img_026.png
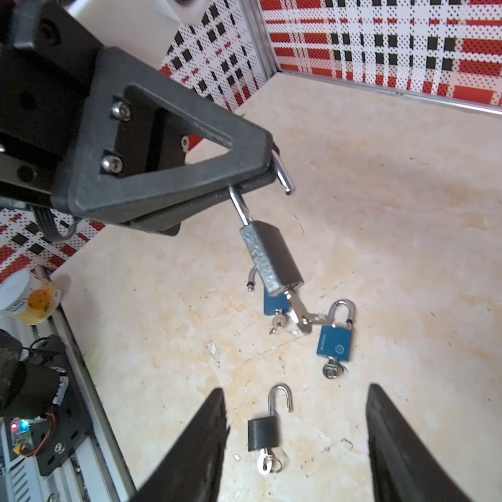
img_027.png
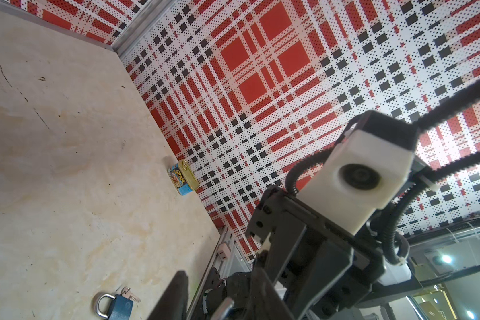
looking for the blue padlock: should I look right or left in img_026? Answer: right
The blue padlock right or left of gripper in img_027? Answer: left
